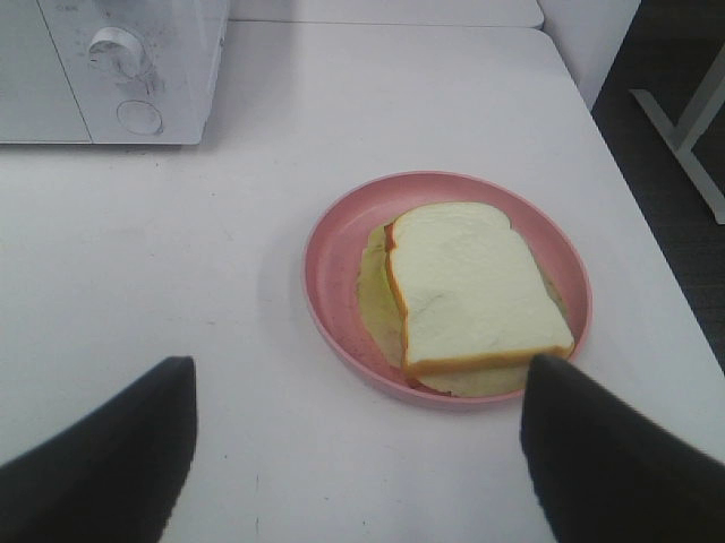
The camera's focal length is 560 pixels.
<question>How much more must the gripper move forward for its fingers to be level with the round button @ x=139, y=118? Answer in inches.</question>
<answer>15.4 in</answer>
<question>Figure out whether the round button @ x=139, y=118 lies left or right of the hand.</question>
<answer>left</answer>
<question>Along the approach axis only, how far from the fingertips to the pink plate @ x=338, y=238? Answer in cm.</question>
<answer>32.4 cm</answer>
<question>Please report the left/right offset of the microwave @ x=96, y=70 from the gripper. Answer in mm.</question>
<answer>left 200 mm</answer>
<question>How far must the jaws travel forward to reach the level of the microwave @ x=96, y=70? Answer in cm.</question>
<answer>36.9 cm</answer>
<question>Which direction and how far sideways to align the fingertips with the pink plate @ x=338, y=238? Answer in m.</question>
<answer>left 0.013 m</answer>
